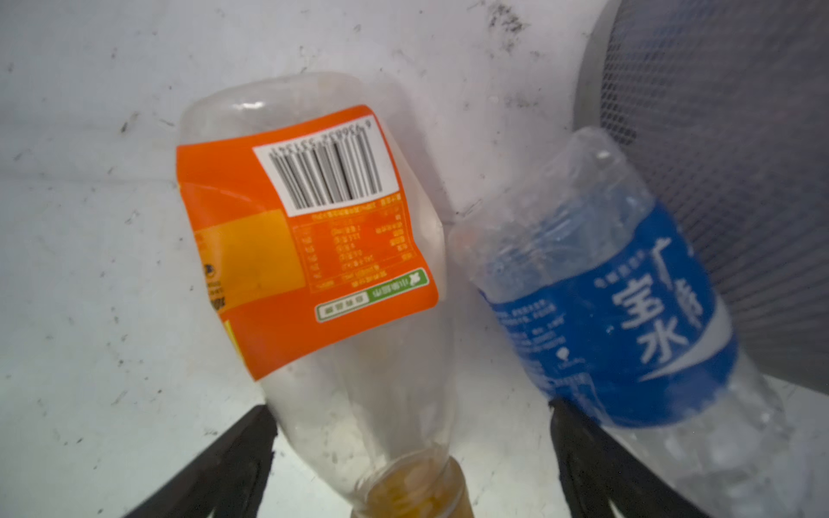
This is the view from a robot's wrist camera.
A gripper sweeps horizontally across the image from the left edge to the right edge. Which does it pass first, the orange-labelled bottle at pixel <314, 251> or the blue-labelled bottle at pixel <605, 314>? Answer: the orange-labelled bottle
To bring the orange-labelled bottle at pixel <314, 251> toward the blue-labelled bottle at pixel <605, 314>, should the gripper drag it rightward in the image? Answer: yes
